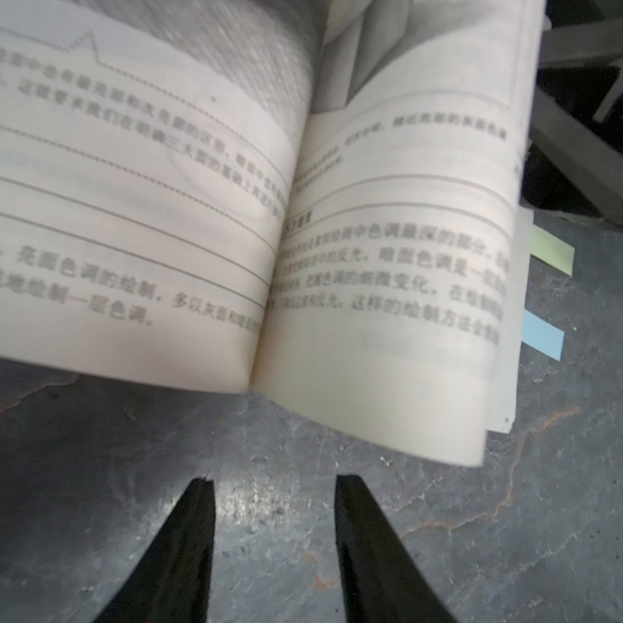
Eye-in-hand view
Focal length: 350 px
**Under the rule 'ignore the yellow sticky note located at (551,249) unless it is the farther of it and the page located at (31,165) from the lens', is the yellow sticky note located at (551,249) ignored?**
no

**Should a planner that only sees the left half of the picture be able to grasp the page located at (31,165)?**
yes

**Pulled directly away from the camera, would the page located at (31,165) lead the way ahead of the yellow sticky note located at (551,249)?**
no

**To slide the yellow sticky note located at (551,249) toward the page located at (31,165), which way should I push it, left or right, from the camera's view?**
left

